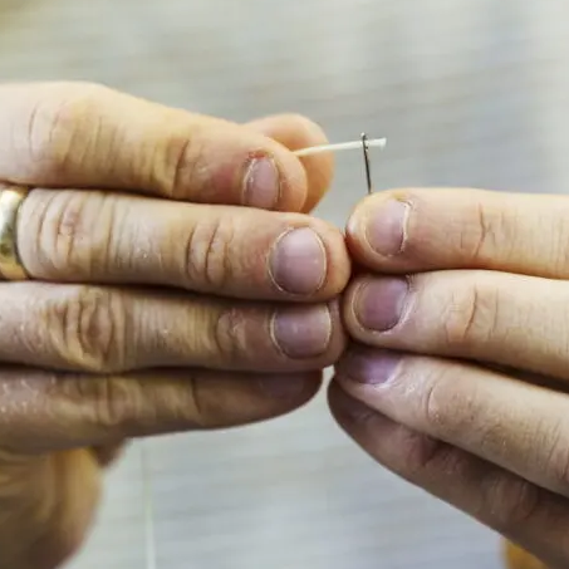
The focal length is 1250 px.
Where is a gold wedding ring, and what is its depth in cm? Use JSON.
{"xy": [6, 234], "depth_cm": 25.7}
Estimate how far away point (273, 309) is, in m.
0.255
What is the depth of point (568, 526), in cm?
27.2
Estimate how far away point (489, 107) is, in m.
0.380
